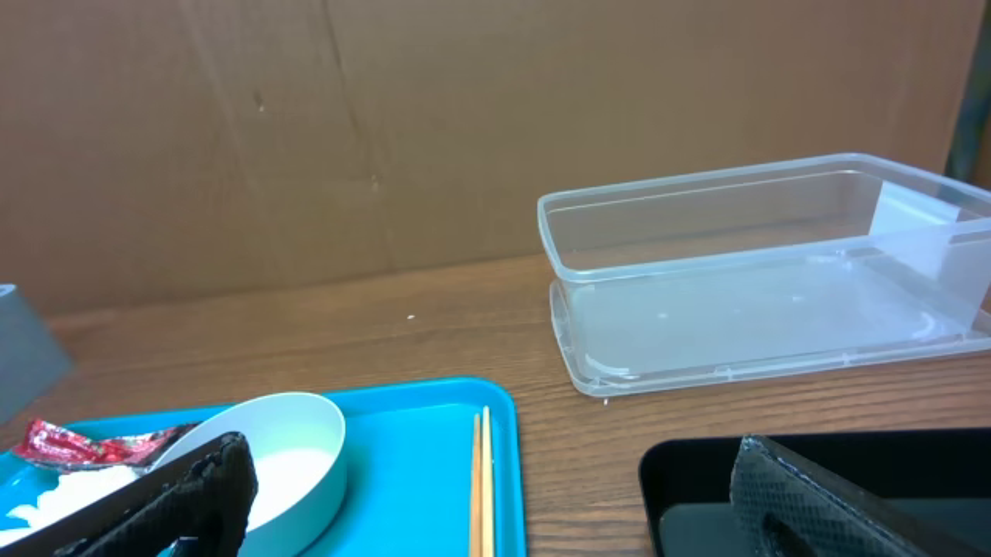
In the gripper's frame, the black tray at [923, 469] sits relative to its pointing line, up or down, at 12.6 centimeters down.
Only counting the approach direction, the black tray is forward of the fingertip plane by 12.2 centimeters.
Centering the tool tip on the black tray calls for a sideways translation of 22.2 centimeters to the right.
